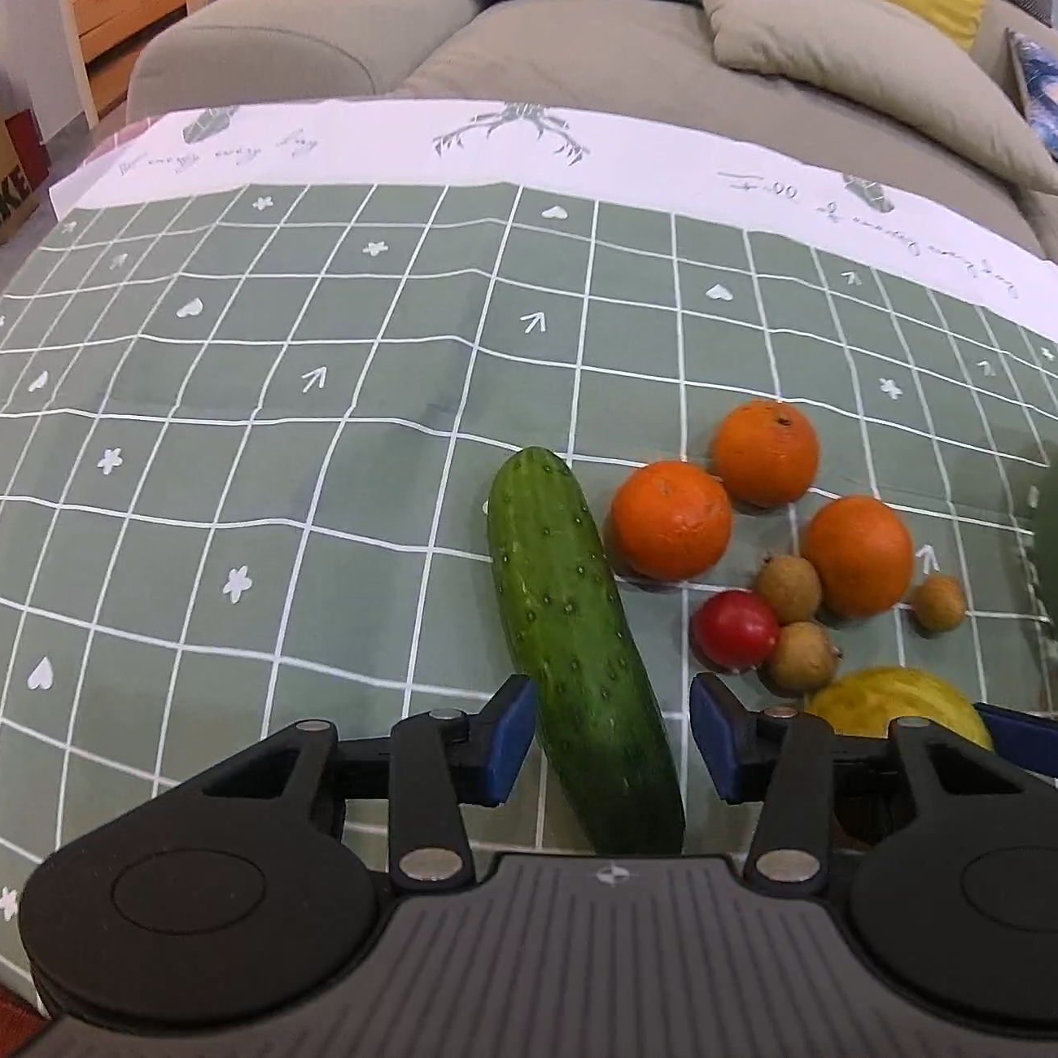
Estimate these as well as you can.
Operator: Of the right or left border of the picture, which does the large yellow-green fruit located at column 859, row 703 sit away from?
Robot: Left.
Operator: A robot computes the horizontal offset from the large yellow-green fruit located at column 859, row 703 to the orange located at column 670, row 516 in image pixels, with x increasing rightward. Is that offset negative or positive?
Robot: Negative.
